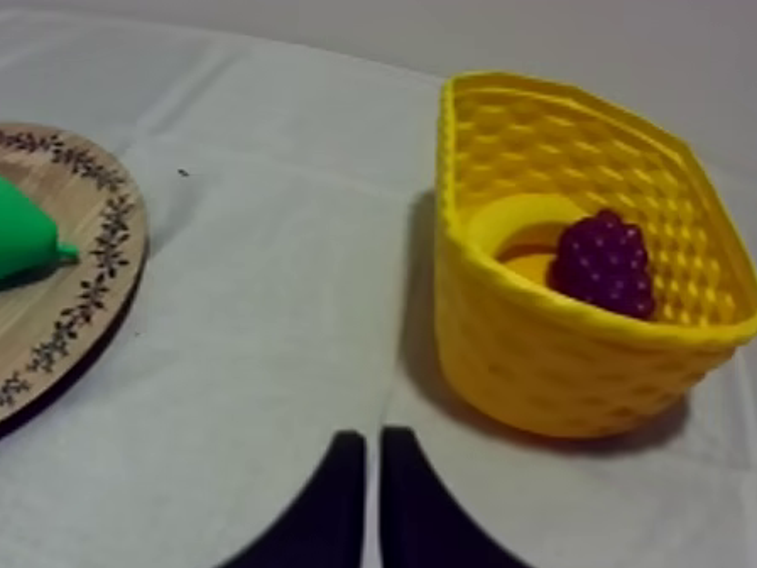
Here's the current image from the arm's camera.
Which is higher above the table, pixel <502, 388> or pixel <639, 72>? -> pixel <639, 72>
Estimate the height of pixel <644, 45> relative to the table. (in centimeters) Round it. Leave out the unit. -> 9
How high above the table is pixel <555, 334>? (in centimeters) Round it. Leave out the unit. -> 9
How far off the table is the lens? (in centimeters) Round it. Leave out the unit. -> 27
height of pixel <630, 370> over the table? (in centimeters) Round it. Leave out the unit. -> 8
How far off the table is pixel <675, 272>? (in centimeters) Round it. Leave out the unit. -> 5
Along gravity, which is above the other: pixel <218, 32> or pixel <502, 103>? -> pixel <502, 103>
